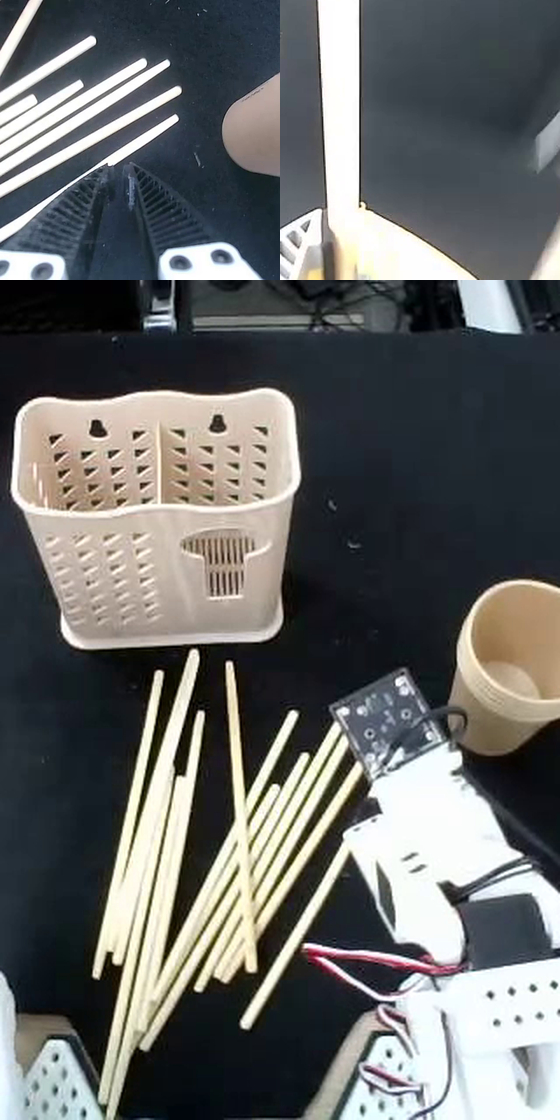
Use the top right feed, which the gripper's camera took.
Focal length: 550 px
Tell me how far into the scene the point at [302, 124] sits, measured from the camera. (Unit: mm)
It's roughly 525 millimeters from the lens.
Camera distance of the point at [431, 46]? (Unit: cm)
The point at [431, 46] sits about 51.8 centimeters away.
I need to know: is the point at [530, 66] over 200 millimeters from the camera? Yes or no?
yes
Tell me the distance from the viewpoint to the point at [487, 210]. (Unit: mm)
Estimated at 452 millimeters.
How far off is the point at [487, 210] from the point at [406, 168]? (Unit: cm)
It comes to 7.5 centimeters.
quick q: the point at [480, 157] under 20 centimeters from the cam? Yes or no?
no
